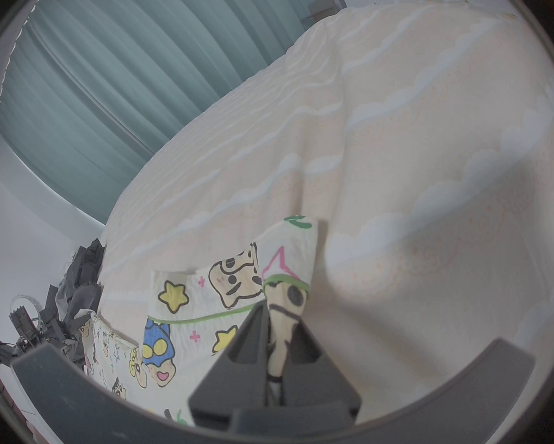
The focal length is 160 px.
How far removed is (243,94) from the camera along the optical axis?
0.42 meters

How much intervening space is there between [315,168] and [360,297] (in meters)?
0.08

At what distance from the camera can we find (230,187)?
16.2 centimetres

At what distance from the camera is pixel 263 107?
24.7cm

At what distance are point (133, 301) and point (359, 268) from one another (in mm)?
259

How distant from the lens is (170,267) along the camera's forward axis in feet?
0.49

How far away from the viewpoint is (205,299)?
101 mm

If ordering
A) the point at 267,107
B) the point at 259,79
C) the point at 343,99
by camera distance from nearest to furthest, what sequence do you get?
the point at 343,99
the point at 267,107
the point at 259,79

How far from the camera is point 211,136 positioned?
0.32 meters

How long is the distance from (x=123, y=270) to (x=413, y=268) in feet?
1.30

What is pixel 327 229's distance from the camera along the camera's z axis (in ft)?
0.28

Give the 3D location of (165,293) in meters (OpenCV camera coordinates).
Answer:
(-0.078, 0.051, 0.095)

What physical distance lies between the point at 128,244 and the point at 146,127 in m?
1.28

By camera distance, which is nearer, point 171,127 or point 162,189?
point 162,189

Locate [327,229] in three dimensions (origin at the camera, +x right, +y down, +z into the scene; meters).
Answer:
(0.027, 0.004, 0.084)

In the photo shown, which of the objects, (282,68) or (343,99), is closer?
(343,99)

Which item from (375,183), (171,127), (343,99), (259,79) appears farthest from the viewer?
(171,127)

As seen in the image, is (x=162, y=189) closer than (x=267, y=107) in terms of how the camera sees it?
No

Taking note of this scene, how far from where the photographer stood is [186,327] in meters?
0.09

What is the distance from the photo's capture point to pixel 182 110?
0.94m

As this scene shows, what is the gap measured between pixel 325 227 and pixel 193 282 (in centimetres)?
9.4

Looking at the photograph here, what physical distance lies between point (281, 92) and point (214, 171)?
0.19 m

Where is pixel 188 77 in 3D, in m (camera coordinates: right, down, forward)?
(-0.594, -0.974, 0.773)
